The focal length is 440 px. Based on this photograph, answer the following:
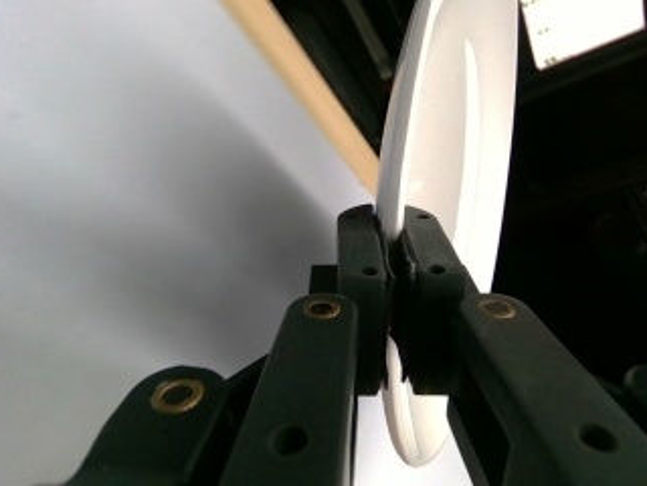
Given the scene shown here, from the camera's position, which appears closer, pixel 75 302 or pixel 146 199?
pixel 75 302

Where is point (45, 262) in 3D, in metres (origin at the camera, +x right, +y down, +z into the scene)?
(-0.072, 0.005, 0.119)

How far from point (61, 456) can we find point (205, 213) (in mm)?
91

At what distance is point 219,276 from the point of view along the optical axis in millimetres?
174

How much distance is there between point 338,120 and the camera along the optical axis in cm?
35.8

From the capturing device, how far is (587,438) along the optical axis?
47 mm

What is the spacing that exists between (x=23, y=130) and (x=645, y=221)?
1315 mm

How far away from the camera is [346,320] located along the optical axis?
7.1 cm

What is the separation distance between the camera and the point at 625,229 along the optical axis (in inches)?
43.65

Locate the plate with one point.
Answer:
(445, 142)

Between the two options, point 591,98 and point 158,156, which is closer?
point 158,156

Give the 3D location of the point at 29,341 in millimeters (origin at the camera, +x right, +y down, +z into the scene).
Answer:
(-71, 24, 112)

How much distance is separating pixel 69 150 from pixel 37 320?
49mm

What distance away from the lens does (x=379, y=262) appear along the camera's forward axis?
0.089m

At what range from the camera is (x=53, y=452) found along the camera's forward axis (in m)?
0.110

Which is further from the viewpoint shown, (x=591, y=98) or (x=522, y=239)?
(x=522, y=239)

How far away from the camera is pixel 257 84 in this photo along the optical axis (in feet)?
0.772

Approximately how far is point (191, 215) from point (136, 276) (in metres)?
0.034
